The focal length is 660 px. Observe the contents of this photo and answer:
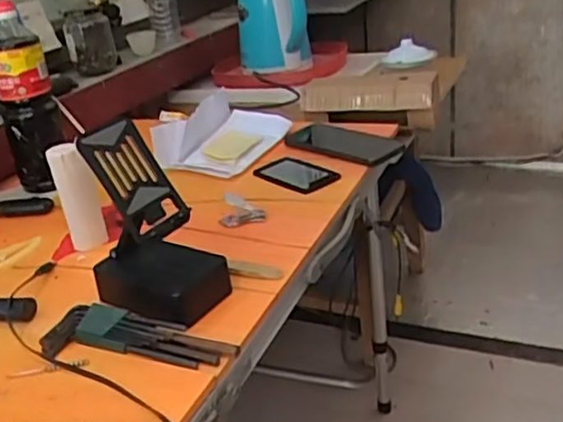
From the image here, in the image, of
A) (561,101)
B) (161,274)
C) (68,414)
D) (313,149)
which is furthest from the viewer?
(561,101)

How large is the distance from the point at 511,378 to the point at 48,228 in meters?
0.892

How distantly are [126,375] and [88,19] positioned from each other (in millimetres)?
774

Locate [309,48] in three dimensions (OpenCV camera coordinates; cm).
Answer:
(5.7, -33.3, 135.3)

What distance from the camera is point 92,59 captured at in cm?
116.6

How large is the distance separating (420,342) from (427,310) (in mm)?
91

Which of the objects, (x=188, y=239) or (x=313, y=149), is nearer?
(x=188, y=239)

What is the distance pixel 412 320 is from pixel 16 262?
0.887 metres

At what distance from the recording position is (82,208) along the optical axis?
74.0 centimetres

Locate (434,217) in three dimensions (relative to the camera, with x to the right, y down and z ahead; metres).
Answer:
(0.328, 0.014, 1.457)

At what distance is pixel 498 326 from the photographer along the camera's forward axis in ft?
4.629

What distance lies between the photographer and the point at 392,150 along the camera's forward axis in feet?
2.860

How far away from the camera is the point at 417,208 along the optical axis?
1.378 meters

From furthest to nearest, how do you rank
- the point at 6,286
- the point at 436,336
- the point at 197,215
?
the point at 436,336 > the point at 197,215 > the point at 6,286

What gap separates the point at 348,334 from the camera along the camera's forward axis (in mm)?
1391

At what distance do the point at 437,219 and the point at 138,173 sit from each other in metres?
1.001

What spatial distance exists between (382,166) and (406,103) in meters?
0.195

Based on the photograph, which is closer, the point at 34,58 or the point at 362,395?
the point at 34,58

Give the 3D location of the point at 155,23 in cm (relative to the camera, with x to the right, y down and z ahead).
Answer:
(-26.2, -38.9, 134.4)

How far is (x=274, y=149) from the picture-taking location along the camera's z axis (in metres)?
0.926

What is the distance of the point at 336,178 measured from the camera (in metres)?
0.823

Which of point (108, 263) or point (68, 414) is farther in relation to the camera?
point (108, 263)

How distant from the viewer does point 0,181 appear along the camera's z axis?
0.940 metres
